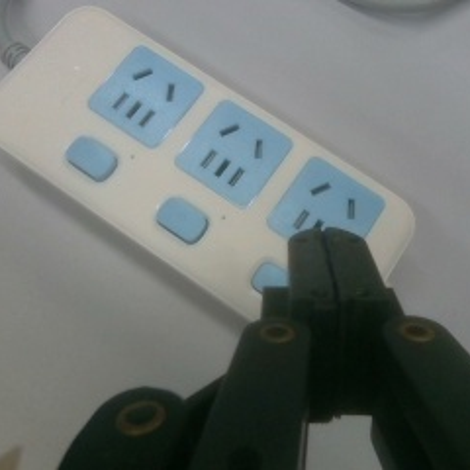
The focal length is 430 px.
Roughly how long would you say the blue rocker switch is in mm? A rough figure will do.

18

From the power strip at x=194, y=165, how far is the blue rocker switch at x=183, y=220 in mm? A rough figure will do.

22

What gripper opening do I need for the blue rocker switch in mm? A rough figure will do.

13

